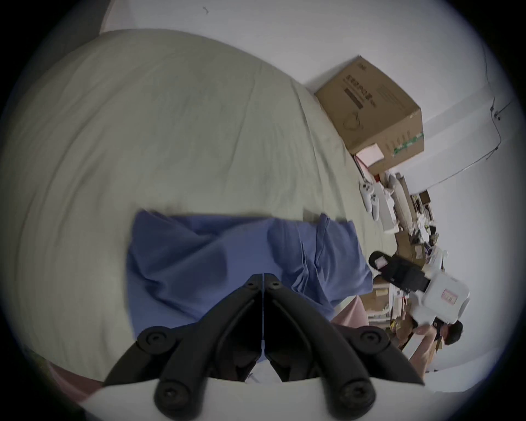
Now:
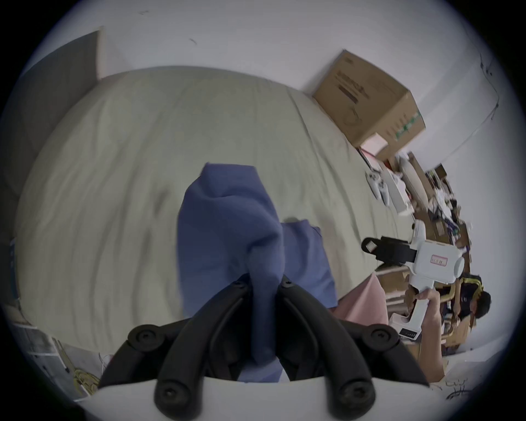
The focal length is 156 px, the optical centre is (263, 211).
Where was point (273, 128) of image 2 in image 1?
[269, 106]
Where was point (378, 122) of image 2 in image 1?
[380, 133]
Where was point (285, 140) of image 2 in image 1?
[281, 123]
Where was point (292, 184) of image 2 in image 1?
[282, 172]
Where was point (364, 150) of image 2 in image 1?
[359, 158]
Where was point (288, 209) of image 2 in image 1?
[274, 202]
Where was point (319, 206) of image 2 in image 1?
[311, 207]
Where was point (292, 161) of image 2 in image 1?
[285, 147]
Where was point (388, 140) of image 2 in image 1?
[385, 154]
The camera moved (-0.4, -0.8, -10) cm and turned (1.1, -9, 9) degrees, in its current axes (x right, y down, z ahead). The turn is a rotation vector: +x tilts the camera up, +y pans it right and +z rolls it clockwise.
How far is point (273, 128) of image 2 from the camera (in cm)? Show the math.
In image 1: (269, 106)
Lens distortion: too large to triangulate
Depth ≈ 47.2 cm
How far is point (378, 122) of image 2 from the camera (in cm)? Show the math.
In image 1: (380, 133)
Lens distortion: too large to triangulate
Depth ≈ 58.3 cm
